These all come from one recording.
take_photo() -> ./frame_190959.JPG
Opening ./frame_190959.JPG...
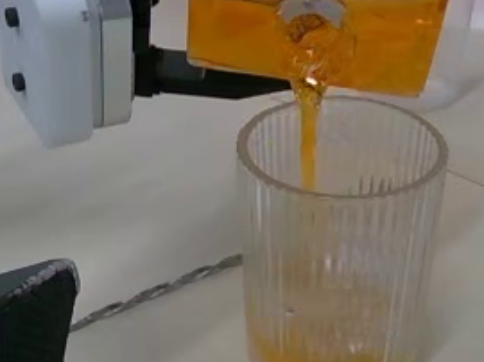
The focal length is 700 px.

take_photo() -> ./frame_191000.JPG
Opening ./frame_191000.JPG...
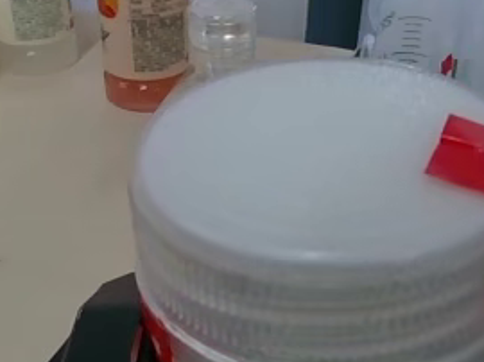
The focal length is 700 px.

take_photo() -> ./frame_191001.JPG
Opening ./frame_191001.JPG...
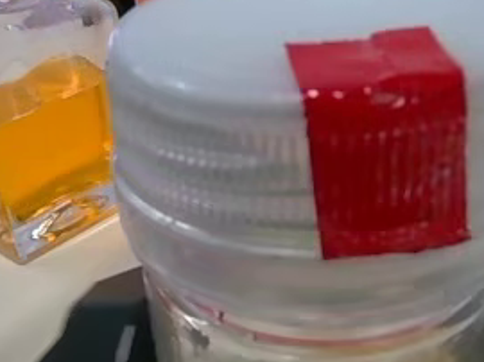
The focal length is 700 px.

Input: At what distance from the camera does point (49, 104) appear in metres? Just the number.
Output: 0.348
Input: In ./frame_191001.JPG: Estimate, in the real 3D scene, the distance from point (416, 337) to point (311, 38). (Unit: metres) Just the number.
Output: 0.029
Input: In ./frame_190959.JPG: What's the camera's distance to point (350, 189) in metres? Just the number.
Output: 0.261
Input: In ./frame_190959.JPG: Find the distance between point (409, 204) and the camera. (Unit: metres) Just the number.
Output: 0.207
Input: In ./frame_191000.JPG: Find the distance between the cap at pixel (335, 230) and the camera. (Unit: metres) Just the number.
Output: 0.056
